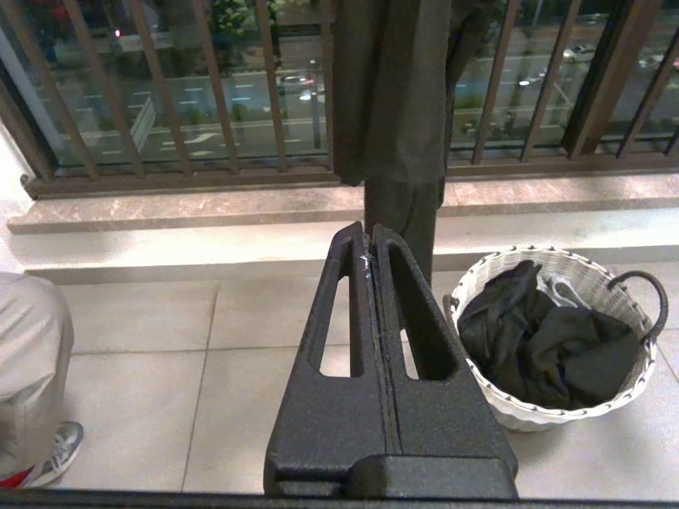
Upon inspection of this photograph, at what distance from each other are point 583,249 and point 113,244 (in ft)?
4.401

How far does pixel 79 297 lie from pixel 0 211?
12.42 inches

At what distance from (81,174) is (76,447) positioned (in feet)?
2.282

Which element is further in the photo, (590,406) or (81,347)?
(81,347)

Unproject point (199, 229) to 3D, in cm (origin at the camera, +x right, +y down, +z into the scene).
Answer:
(-38.2, -7.0, 125.1)

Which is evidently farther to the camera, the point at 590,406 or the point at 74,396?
the point at 74,396

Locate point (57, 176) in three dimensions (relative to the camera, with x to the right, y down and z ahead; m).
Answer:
(-0.762, -0.213, 1.216)

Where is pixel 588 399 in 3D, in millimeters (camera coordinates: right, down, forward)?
(439, 255, 809)

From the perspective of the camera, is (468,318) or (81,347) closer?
(468,318)

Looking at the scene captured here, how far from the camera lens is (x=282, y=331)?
1.252 m

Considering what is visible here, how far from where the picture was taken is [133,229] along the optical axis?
1197 millimetres

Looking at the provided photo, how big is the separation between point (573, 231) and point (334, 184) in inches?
26.88

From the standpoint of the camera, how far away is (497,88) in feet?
3.515

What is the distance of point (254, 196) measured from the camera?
3.962 ft

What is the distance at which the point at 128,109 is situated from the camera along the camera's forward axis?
3.566ft

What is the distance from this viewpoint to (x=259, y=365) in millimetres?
1186

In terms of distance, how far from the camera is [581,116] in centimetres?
113.4

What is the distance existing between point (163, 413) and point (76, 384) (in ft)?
0.870

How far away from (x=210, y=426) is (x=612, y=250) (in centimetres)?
120.8

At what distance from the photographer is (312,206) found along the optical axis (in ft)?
3.892

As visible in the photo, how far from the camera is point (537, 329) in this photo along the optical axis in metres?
0.878
